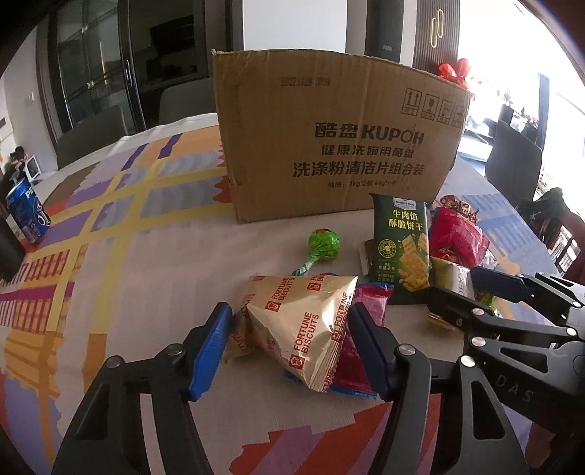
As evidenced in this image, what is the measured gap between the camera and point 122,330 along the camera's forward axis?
131 millimetres

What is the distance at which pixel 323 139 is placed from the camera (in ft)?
0.494

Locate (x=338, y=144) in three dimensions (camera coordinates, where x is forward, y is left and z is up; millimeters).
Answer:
(156, -37, 80)

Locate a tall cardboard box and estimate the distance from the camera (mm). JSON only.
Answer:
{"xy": [329, 139], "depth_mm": 152}

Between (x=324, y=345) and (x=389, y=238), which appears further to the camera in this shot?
(x=389, y=238)

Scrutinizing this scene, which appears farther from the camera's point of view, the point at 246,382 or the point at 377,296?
the point at 377,296

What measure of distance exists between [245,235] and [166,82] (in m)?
3.363

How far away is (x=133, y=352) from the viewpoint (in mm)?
121

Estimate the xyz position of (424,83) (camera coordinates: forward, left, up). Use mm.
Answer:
(116, -105, 129)

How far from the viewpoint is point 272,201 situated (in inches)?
7.48

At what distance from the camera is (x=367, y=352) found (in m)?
0.081

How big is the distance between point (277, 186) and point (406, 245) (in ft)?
0.365

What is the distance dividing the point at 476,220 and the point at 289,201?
0.791ft

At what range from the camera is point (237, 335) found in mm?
113

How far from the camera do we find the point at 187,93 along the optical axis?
490mm

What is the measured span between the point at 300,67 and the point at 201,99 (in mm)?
576

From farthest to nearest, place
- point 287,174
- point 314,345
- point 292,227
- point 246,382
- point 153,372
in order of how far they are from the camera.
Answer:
point 292,227 > point 287,174 > point 246,382 > point 314,345 > point 153,372

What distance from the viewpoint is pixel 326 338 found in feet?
0.311

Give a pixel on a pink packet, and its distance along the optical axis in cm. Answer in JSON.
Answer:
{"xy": [376, 303], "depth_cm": 13.6}

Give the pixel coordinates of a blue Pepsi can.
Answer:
(27, 216)
